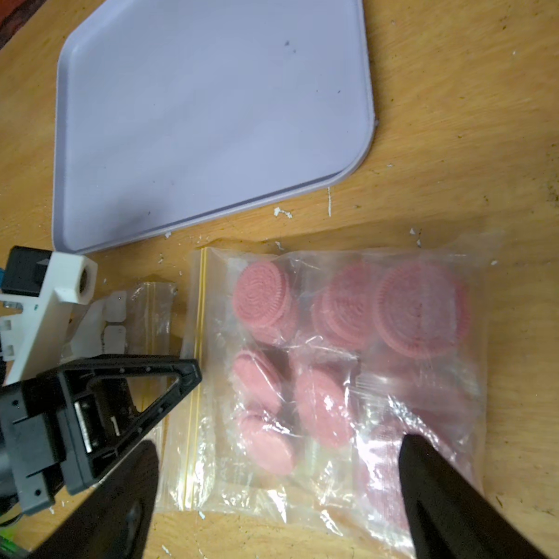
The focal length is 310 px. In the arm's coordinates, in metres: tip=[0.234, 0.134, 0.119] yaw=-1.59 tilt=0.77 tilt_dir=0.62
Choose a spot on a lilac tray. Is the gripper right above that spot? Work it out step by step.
Lilac tray: at (208, 121)
Spot straight below the gripper: (345, 404)
Offset right in the image ~ -0.127 m
Offset up in the image ~ 0.200 m
Image right, in the arm's axes = (cos(yaw), sin(yaw)) = (cos(-1.59), sin(-1.59)) = (-0.019, -1.000)
Image up, in the arm's axes = (-sin(yaw), cos(yaw)) = (1.000, -0.019)
Move = offset right * image right + offset up * image up = -0.127 * (-0.019, -1.000) + 0.200 * (1.000, -0.019) = (0.202, 0.123) m
New position = tip + move = (0.234, 0.134) + (0.202, 0.123) = (0.436, 0.257) m
Distance to move = sqrt(0.202**2 + 0.123**2) = 0.237 m
Lined up (within 0.02 m)? 0.237 >= 0.02, so no
